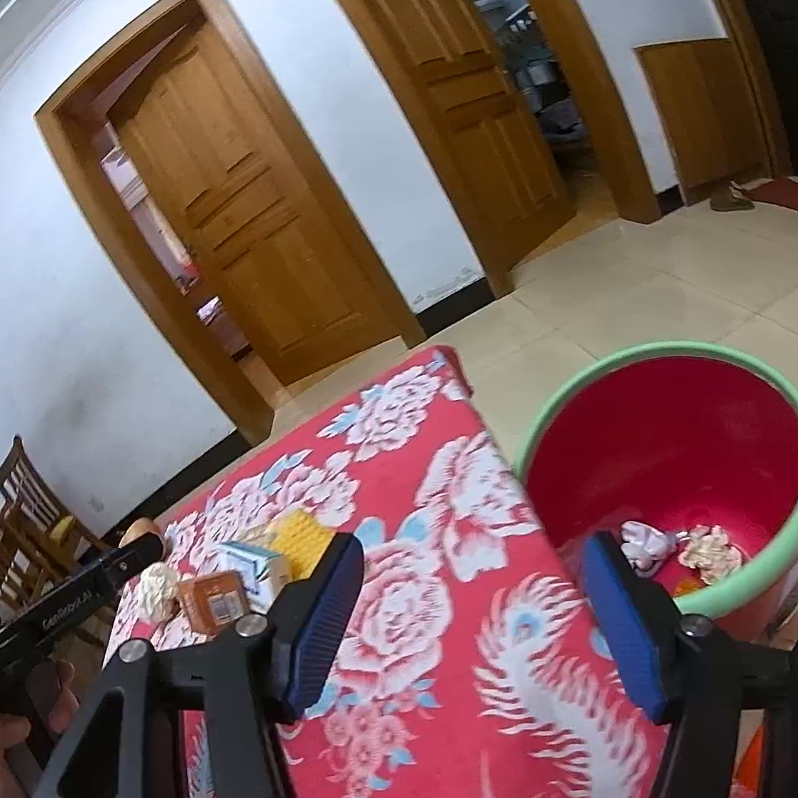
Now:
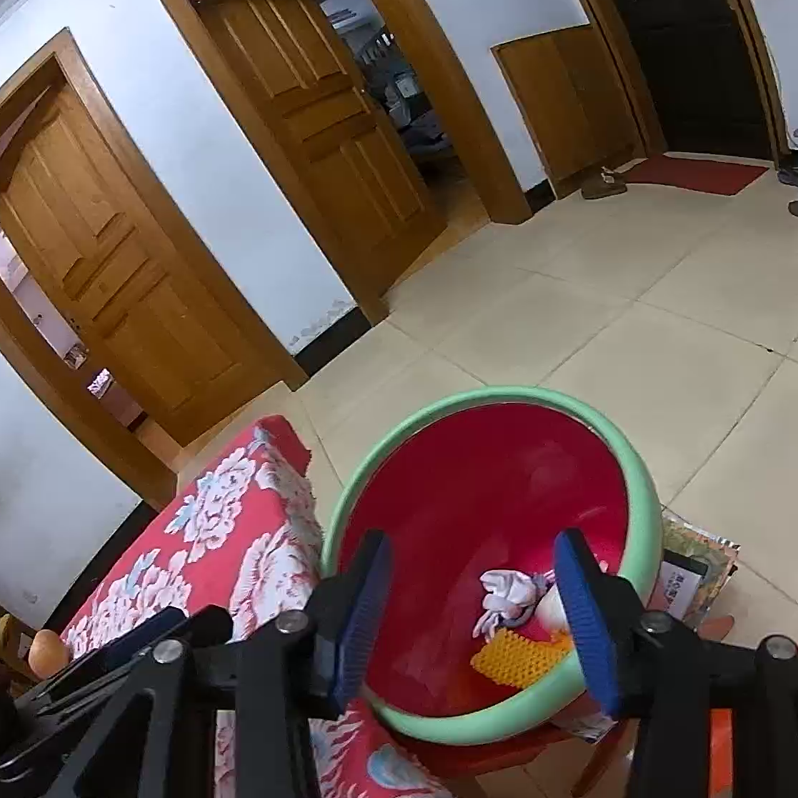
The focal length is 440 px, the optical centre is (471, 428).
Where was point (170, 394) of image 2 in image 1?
[281, 333]
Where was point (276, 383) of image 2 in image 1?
[392, 338]
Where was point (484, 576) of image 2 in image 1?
[626, 525]
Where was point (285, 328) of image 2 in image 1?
[411, 286]
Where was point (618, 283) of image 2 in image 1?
[741, 295]
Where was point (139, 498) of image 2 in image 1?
[234, 426]
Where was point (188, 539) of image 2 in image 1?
[353, 441]
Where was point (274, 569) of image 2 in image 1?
[476, 467]
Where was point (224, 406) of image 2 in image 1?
[335, 353]
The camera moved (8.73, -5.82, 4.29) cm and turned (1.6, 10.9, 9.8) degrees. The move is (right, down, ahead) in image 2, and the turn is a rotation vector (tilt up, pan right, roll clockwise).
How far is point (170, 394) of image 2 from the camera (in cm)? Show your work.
Same point in image 1: (281, 333)
Lens distortion: too large to triangulate
Depth by eye ≈ 181.9 cm
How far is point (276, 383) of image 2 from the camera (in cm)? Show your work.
Same point in image 1: (392, 338)
Lens distortion: too large to triangulate
Depth by eye ≈ 192.8 cm
